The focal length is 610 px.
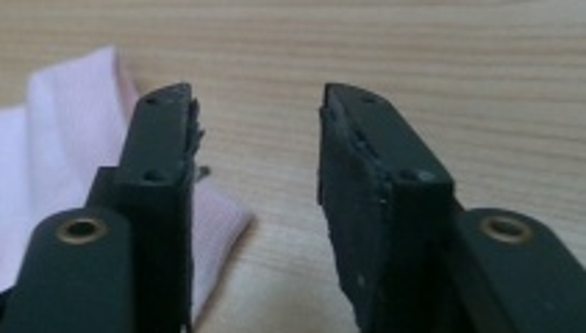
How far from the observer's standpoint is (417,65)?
0.479ft

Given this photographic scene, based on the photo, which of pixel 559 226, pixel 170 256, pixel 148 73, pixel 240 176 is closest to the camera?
pixel 170 256

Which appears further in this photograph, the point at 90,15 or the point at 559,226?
the point at 90,15

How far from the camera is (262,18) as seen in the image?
164 mm

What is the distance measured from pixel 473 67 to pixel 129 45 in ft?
0.31

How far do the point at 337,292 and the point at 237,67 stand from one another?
64 mm

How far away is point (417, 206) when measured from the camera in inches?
2.93

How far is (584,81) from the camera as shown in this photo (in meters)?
0.14

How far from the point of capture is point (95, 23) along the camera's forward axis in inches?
7.07

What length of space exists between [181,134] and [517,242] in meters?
0.04

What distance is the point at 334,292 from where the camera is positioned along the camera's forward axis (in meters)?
0.13

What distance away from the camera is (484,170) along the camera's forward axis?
0.13 m

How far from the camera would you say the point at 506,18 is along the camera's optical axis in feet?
0.48

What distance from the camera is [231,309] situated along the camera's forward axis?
0.13 m

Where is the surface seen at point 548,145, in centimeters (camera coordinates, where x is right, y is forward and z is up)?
(5.1, 13.1, 0.5)

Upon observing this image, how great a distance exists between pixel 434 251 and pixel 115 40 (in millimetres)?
129

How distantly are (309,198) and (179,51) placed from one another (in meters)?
0.06

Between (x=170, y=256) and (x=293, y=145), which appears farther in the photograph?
(x=293, y=145)

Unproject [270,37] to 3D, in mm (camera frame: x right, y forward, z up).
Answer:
(-6, 160, 35)

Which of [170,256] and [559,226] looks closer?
[170,256]

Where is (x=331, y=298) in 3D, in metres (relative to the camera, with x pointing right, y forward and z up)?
(0.007, 0.127, -0.026)

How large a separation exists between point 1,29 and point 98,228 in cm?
15.6

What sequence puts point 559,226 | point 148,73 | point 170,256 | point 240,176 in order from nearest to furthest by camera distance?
point 170,256, point 559,226, point 240,176, point 148,73
